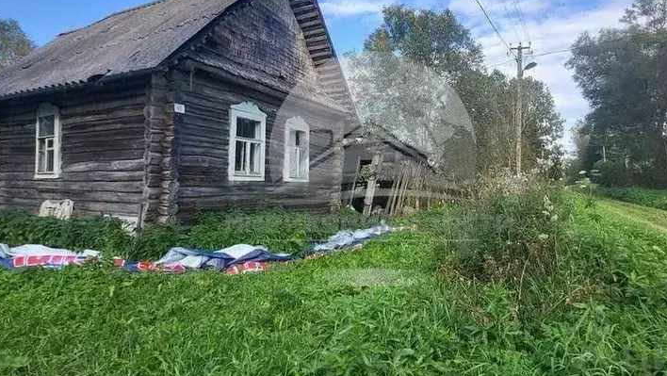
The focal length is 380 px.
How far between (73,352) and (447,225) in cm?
360

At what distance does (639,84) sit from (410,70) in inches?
691

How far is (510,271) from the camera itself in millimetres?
3399

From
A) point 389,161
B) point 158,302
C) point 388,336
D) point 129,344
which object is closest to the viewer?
point 388,336

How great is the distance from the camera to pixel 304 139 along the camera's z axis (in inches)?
422

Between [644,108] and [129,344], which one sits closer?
[129,344]

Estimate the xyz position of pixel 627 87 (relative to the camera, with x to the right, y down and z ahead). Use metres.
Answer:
(21.93, -7.50, 25.83)

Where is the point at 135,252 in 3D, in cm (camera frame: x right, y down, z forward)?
(-333, 107, 692)

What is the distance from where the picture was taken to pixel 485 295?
10.5 feet

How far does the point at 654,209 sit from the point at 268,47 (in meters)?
17.7

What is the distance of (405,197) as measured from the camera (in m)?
13.2

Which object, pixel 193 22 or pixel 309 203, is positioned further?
pixel 309 203

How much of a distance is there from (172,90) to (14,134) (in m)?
5.46

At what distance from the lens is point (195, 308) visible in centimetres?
412

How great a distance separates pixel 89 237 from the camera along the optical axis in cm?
728

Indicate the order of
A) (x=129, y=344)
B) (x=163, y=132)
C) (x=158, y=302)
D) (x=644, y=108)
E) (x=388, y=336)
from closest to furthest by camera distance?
(x=388, y=336), (x=129, y=344), (x=158, y=302), (x=163, y=132), (x=644, y=108)

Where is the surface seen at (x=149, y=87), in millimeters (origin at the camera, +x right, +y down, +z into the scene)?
(-3360, -1892, 7320)

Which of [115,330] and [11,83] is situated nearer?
[115,330]

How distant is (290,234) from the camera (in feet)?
25.5

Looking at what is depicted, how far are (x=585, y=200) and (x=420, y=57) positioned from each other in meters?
18.9

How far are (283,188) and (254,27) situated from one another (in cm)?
407

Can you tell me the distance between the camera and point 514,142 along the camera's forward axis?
14.3 m

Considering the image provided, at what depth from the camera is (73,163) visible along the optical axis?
8773mm
